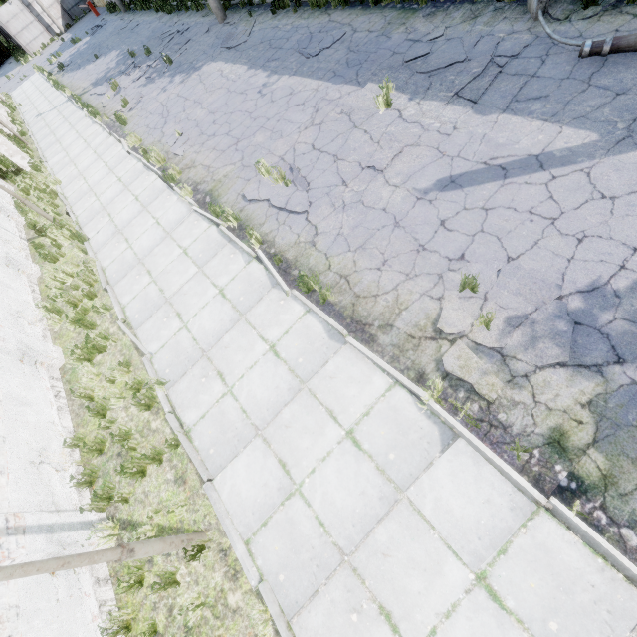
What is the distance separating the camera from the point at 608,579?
2963 mm

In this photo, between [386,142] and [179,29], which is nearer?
[386,142]

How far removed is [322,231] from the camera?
6.39 meters

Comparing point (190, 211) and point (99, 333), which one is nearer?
point (99, 333)

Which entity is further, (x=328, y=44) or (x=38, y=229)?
(x=38, y=229)

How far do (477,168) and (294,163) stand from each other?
13.7ft

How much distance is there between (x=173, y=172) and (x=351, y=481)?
9.63 meters

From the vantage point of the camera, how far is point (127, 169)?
11328 mm

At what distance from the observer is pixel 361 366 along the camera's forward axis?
4.78 meters

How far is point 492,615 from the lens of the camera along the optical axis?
123 inches

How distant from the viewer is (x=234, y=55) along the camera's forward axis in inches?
499

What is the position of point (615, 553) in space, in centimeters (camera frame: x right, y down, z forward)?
(273, 216, 292)

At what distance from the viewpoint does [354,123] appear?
7652 mm

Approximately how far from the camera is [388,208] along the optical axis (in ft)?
19.8

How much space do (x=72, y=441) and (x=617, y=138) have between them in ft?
34.9

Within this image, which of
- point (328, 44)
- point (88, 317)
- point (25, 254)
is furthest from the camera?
point (25, 254)

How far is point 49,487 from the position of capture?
5078 mm

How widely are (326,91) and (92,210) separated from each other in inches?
339

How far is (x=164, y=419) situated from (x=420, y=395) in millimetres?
4424

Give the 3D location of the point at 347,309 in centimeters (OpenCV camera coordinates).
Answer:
(49, -16, 534)

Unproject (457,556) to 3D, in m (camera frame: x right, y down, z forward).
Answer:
(1.49, 2.56, 3.42)

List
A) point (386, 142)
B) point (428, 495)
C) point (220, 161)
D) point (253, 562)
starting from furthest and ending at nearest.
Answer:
1. point (220, 161)
2. point (386, 142)
3. point (253, 562)
4. point (428, 495)

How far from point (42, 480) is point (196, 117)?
1142cm
